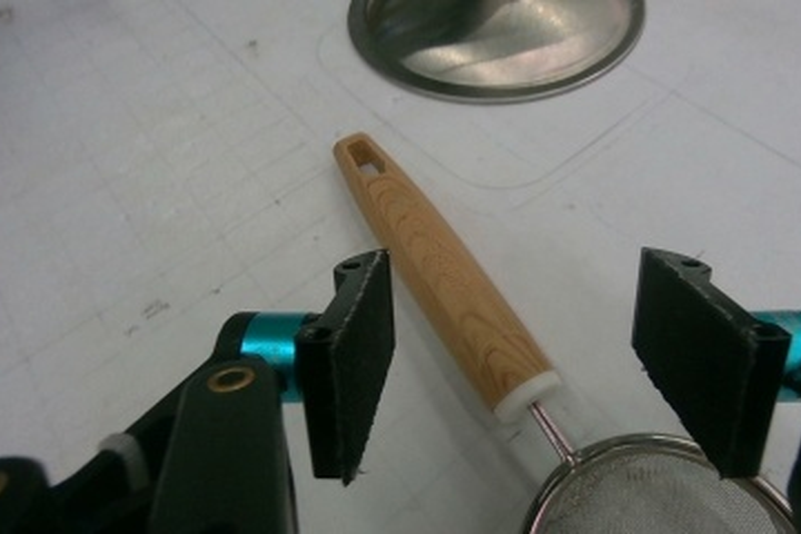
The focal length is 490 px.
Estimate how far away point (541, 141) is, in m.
0.195
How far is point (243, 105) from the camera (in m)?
0.216
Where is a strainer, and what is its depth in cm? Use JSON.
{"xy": [637, 483], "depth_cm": 12.8}
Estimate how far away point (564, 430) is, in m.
0.137
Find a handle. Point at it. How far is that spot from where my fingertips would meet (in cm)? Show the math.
Where the fingertips would meet: at (502, 294), depth ≈ 11.2 cm
Handle: at (490, 341), depth ≈ 13.1 cm
Forward = object depth − fingertip depth = 13.1 − 11.2 = 1.9 cm
Right of the fingertips ≈ -0.2 cm
Down from the fingertips ≈ 1.4 cm
Distance = √(forward² + right² + down²) = √(1.9² + (-0.2)² + 1.4²) = 2.4 cm
